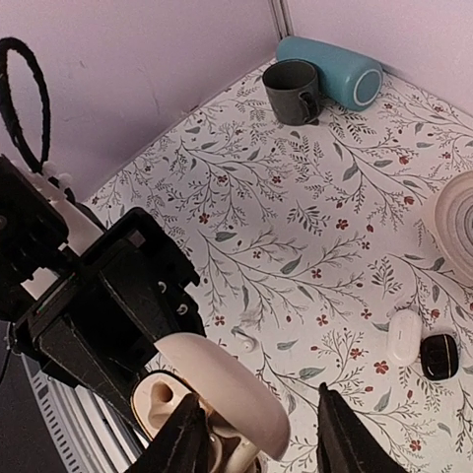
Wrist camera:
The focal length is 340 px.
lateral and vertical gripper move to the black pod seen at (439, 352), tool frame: right by 20.6 cm; down by 17.0 cm
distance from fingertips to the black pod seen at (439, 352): 31.8 cm
